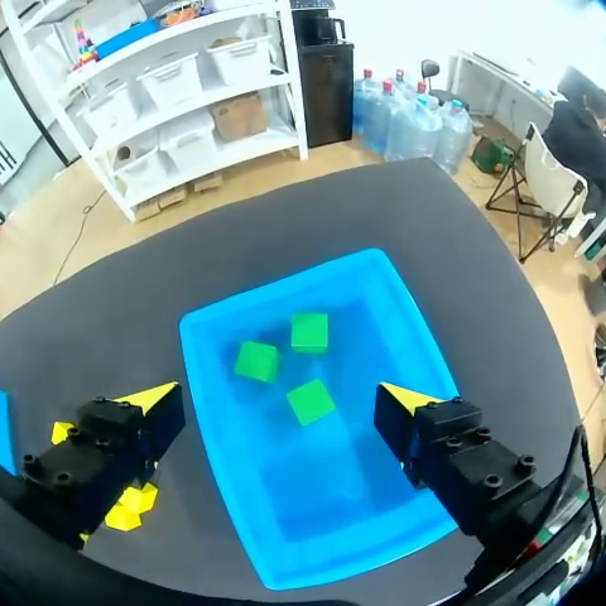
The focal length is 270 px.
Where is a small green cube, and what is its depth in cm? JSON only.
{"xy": [259, 359], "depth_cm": 21.4}
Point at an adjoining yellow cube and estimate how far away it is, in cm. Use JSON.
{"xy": [135, 499], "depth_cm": 16.3}
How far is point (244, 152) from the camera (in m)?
1.305
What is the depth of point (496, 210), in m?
1.154
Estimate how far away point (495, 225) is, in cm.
113.0
